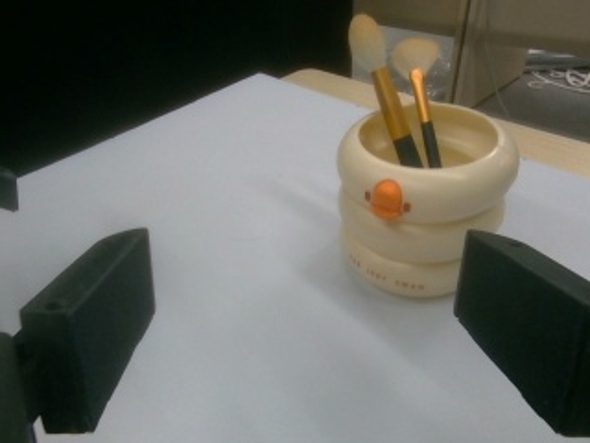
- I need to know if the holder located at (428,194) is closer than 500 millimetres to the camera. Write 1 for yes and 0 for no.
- 1
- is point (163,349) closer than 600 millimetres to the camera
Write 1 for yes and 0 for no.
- 1
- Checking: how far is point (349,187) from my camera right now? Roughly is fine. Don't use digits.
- Two hundred forty-four millimetres
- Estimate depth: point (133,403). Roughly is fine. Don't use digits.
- Two hundred thirty-one millimetres
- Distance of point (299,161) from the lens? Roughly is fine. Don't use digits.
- Four hundred sixteen millimetres
